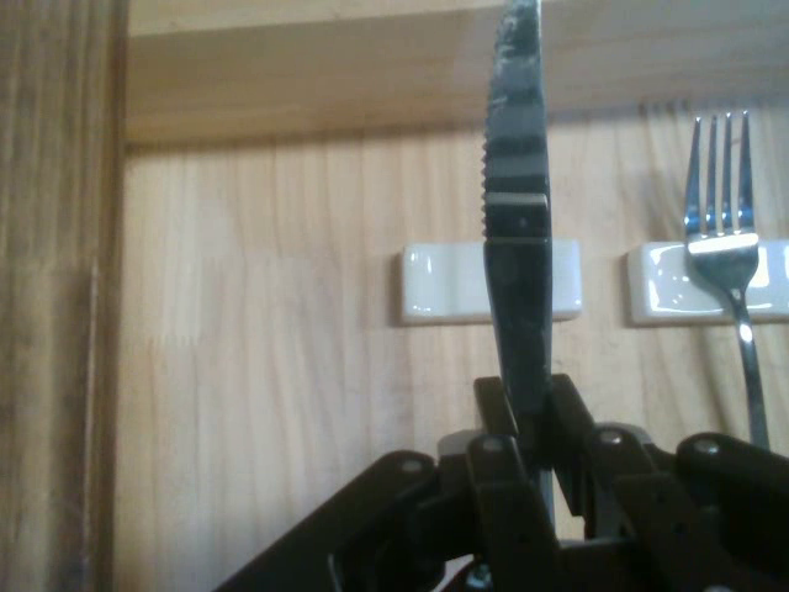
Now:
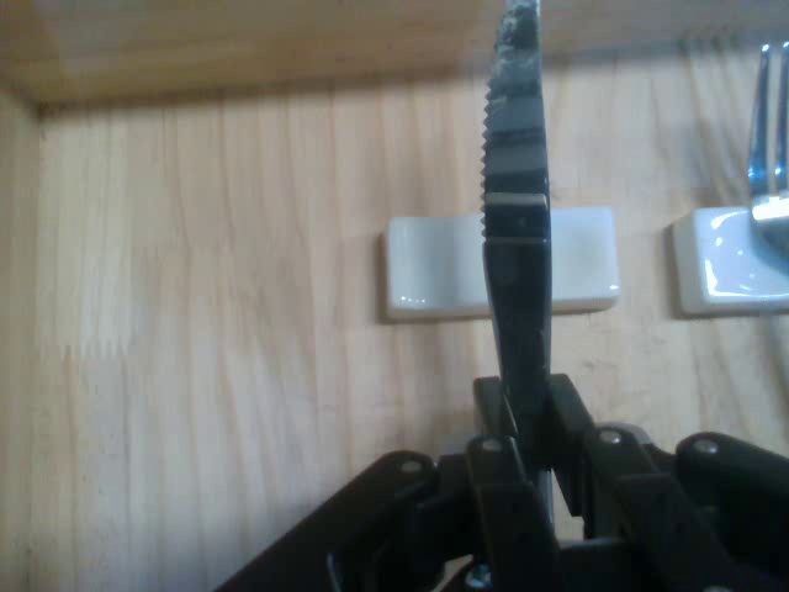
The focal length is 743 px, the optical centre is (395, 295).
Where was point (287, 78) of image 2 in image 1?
[326, 129]
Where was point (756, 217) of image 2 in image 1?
[690, 251]
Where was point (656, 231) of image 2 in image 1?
[614, 258]
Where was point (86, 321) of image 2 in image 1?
[165, 319]
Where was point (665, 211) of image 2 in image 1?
[622, 242]
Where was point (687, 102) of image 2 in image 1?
[644, 155]
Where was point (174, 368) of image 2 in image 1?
[234, 357]
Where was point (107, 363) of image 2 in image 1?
[182, 352]
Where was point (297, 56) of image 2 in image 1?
[335, 114]
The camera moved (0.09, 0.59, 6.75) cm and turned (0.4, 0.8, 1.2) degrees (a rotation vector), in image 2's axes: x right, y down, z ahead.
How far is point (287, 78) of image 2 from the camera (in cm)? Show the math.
Match in image 1: (326, 129)
Lens distortion: small
Without the rotation = (326, 129) rotated by (-0.4, -0.8, -1.2) degrees = (312, 136)
Parallax in y = 136 - 78 = 58 px
Pixels from centre = 136 - 295 = -159 px
Depth = (focal length * move down - pixels from centre * move ahead) / parallax = (743 * 0.59 - (-159) * 6.75) / 58 = (438.37 - (-1073.25)) / 58 = 1511.62 / 58 = 26.1 cm
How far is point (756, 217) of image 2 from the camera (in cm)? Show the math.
Match in image 1: (690, 251)
Lens distortion: small
Without the rotation = (690, 251) rotated by (-0.4, -0.8, -1.2) degrees = (677, 250)
Parallax in x = 677 - 756 = -79 px
Pixels from centre = 677 - 395 = 282 px
Depth = (focal length * move right - pixels from centre * move ahead) / parallax = (743 * 0.09 - 282 * 6.75) / (-79) = (66.87 - 1903.5) / (-79) = -1836.63 / (-79) = 23.2 cm
